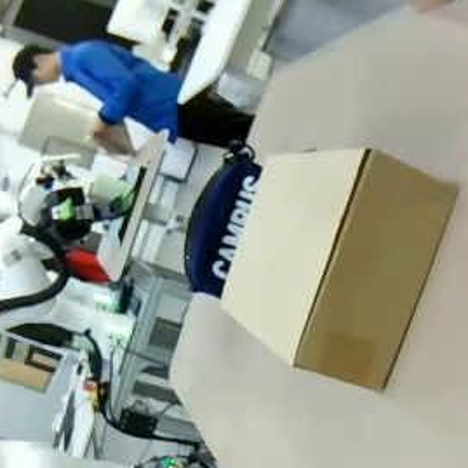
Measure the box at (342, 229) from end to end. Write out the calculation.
Real span ≈ 18.0 cm
Edges: (294, 366), (371, 149)
Span in pixels = √((371 − 294)² + (366 − 149)²) = 230 px
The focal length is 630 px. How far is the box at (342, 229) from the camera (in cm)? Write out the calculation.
Distance = focal length × real span ÷ span in pixels = 630 × 18.0 ÷ 230 = 49.3 cm
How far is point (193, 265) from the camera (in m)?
0.91
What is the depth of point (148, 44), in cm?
439.0
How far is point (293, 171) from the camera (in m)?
0.62
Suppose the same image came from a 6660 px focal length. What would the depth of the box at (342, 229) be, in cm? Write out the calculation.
Distance = focal length × real span ÷ span in pixels = 6660 × 18.0 ÷ 230 = 521.2 cm
